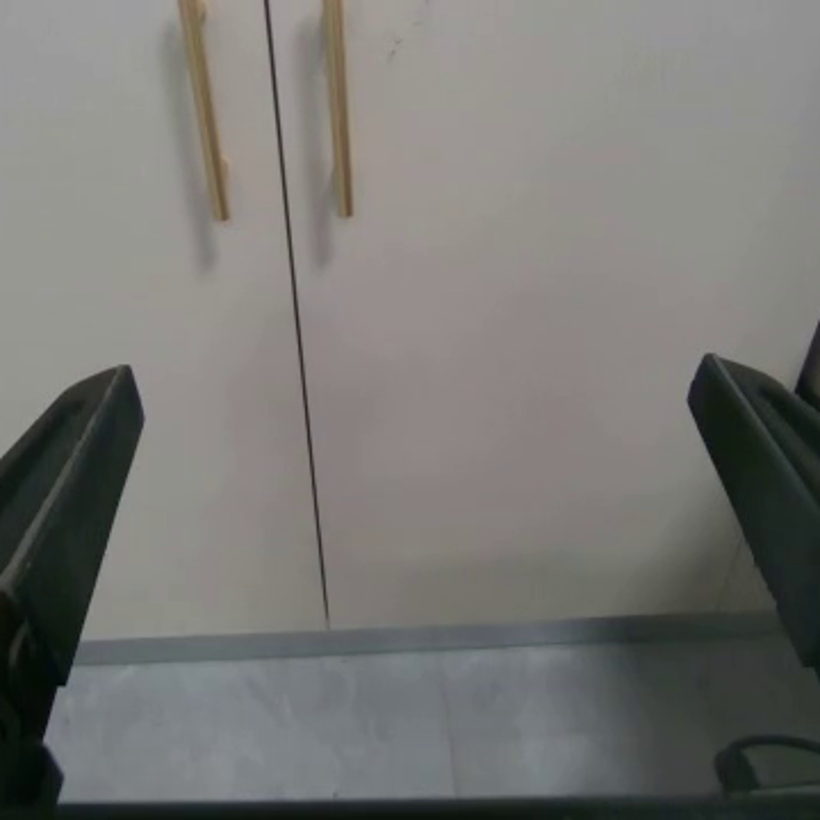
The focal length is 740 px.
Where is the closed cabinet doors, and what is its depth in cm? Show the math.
Location: (552, 342)
Opposite edges: (301, 313), (818, 313)
Apparent span = 818 − 301 = 517 px
True span ≈ 39.3 cm
Depth = focal length × true span ÷ apparent span = 740 × 39.3 ÷ 517 = 56.3 cm
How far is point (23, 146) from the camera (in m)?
0.450
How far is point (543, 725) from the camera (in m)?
0.798
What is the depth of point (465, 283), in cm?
52.8
